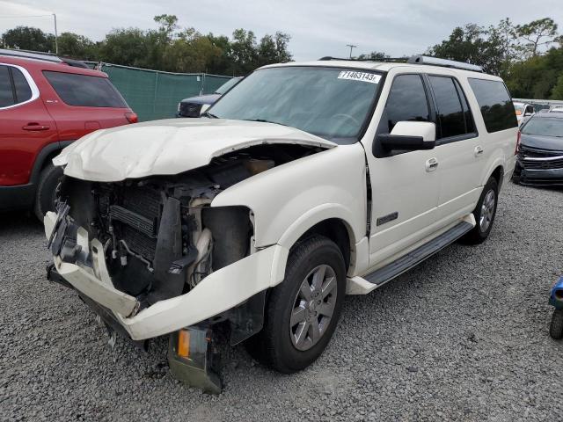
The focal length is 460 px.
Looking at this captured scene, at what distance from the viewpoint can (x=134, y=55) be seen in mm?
67375

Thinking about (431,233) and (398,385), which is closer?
(398,385)

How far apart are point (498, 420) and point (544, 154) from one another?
8867mm

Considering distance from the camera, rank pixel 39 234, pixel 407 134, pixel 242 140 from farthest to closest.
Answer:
1. pixel 39 234
2. pixel 407 134
3. pixel 242 140

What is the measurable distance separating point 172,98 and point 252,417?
1482cm

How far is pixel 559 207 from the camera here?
7.99m

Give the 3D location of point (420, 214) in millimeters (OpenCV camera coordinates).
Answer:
(1148, 33, 3803)

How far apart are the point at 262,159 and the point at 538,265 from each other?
3.80 meters

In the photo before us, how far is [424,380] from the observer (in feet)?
9.46

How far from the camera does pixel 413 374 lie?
2.94 meters

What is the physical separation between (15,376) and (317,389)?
5.80 feet

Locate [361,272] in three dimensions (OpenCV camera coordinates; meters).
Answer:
(0.56, 0.43, 3.25)

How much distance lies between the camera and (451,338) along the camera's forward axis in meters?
3.38

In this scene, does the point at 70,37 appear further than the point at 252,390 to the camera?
Yes

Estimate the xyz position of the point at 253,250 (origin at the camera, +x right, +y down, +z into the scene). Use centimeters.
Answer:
(-14, 20, 233)

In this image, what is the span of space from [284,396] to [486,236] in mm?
3979

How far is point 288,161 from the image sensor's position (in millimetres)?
2766

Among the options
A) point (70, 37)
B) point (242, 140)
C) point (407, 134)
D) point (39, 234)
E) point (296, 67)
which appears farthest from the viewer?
point (70, 37)

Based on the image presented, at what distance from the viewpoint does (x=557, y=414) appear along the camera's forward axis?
2.64 metres

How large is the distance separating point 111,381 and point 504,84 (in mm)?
5577

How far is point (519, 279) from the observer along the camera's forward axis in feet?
15.0

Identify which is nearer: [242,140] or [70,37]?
[242,140]

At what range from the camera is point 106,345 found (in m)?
3.01
